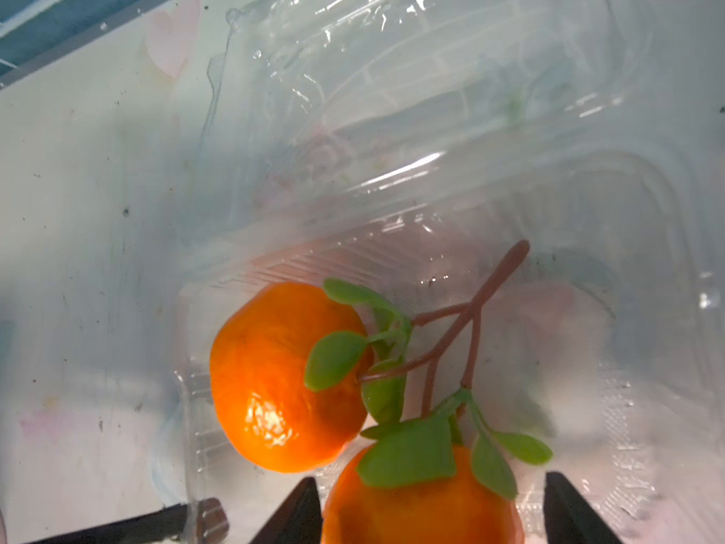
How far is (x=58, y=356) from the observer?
30.5 cm

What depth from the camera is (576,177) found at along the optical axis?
0.126 metres

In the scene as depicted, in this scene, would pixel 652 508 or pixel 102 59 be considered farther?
pixel 102 59

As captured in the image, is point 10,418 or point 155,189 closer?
point 155,189

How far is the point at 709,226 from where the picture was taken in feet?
0.336

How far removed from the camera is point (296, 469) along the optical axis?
130 millimetres

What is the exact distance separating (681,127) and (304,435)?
163 millimetres

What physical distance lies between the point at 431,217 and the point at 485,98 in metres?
0.052

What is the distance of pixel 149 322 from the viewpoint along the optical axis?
0.253m

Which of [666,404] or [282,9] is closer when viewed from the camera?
[666,404]

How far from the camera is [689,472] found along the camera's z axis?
0.099m

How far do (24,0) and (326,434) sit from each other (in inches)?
15.69

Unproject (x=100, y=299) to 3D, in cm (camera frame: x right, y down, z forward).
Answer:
(-17.8, 1.8, 28.4)

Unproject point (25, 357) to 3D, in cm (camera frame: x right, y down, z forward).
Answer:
(-26.0, 6.3, 33.0)

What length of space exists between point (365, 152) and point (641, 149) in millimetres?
116

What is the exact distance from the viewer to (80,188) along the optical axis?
309 millimetres

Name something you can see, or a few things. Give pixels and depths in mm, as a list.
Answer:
- forked brown stem [483,296]: 141 mm

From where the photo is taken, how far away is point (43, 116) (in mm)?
350
